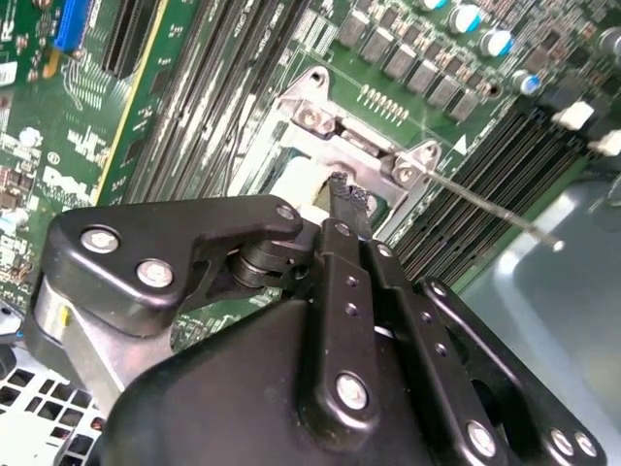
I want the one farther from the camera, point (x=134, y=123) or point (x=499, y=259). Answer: point (x=499, y=259)
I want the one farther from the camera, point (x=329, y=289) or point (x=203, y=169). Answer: point (x=203, y=169)
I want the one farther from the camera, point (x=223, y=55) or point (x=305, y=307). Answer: point (x=223, y=55)
